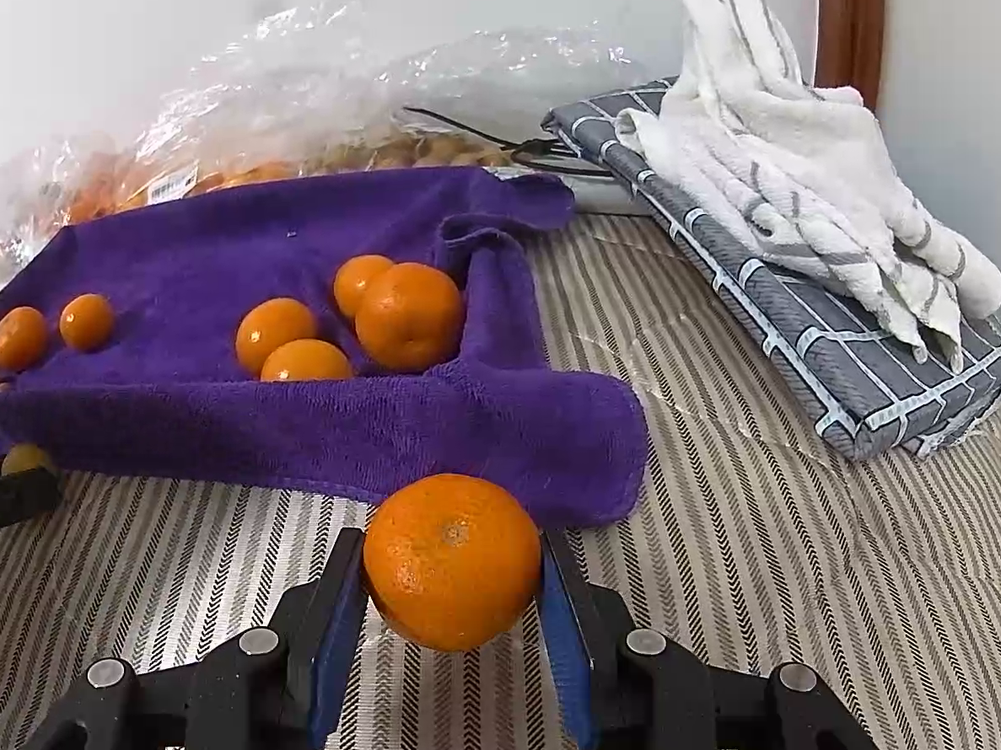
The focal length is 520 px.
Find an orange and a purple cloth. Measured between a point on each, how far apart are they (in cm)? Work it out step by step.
Orange: pixel (449, 550), depth ≈ 10.1 cm
Purple cloth: pixel (163, 402), depth ≈ 15.7 cm
Offset in the image plane ≈ 10.2 cm
Depth offset = 15.7 - 10.1 = 5.6 cm
Total distance = √(offset in the image plane² + depth offset²) = √(10.2² + 5.6²) = 11.6 cm
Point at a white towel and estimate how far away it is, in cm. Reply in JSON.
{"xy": [790, 166], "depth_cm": 18.9}
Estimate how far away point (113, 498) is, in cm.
17.2
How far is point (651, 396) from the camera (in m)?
0.195
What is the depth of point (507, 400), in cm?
14.7
